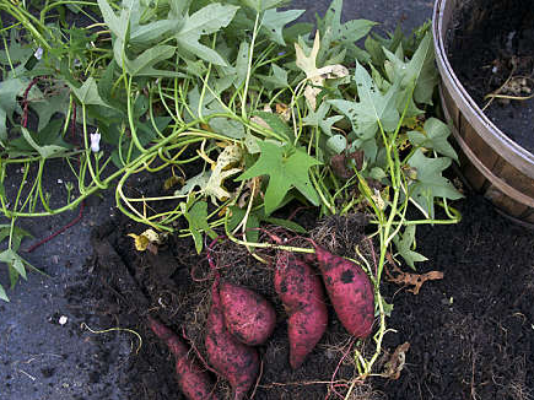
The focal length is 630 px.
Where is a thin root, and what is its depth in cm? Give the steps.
Position in the image: (116, 329)
Edges: (80, 324), (143, 341)
Apparent size = sqrt((143 - 80)^2 + (341 - 324)^2) = 65 px
True size ≈ 9.4 cm
Distance = focal length * true size / apparent size = 630 * 9.4 / 65 = 91.1 cm
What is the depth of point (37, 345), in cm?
92.1
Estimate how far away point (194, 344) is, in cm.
84.3
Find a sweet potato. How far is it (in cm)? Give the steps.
Position in the image: (230, 352)
Edges: (214, 282), (244, 395)
Apparent size = sqrt((244 - 214)^2 + (395 - 282)^2) = 117 px
True size ≈ 15.0 cm
Distance = focal length * true size / apparent size = 630 * 15.0 / 117 = 80.8 cm
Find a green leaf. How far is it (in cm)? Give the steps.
Position in the image: (282, 173)
Edges: (258, 158), (318, 195)
Apparent size = sqrt((318 - 258)^2 + (195 - 158)^2) = 70 px
True size ≈ 7.8 cm
Distance = focal length * true size / apparent size = 630 * 7.8 / 70 = 70.2 cm
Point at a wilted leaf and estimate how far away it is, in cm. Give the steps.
Position in the image: (316, 71)
Edges: (314, 36), (316, 108)
Apparent size = sqrt((316 - 314)^2 + (108 - 36)^2) = 72 px
True size ≈ 9.3 cm
Distance = focal length * true size / apparent size = 630 * 9.3 / 72 = 81.4 cm
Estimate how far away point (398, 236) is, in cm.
85.4
